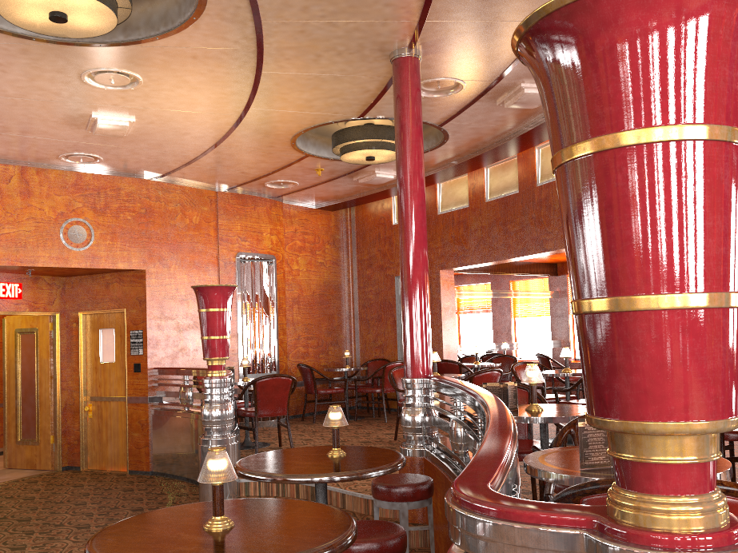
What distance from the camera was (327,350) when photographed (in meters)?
10.9

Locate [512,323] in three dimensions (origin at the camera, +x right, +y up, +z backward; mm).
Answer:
(2223, -728, -11021)

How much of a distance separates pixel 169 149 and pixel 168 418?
3.07m

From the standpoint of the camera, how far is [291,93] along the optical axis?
598 cm

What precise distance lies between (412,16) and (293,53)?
0.97 meters

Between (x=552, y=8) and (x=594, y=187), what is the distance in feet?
0.86

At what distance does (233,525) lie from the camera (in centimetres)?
226

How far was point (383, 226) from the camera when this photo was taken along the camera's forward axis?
11.0m

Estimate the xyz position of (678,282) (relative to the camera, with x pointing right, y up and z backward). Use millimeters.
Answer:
(422, -8, -971)

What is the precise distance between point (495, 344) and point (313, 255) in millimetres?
3084

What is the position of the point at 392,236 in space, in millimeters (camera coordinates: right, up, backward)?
(365, 615, -10851)

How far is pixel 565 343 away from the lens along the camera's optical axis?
1158 cm

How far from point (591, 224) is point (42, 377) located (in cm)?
921

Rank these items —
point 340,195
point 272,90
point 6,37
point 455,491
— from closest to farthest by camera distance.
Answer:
1. point 455,491
2. point 6,37
3. point 272,90
4. point 340,195

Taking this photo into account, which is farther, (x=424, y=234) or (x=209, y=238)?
(x=209, y=238)

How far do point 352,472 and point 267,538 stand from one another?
3.39 ft

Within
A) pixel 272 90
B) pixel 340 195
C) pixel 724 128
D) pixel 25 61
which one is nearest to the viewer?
pixel 724 128

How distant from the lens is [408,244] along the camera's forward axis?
16.5ft

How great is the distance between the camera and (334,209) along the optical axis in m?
11.1

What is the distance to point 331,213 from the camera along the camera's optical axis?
444 inches

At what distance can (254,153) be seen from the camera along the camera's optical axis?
7.83 meters

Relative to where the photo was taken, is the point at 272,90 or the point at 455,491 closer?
the point at 455,491

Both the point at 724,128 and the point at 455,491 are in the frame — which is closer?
the point at 724,128
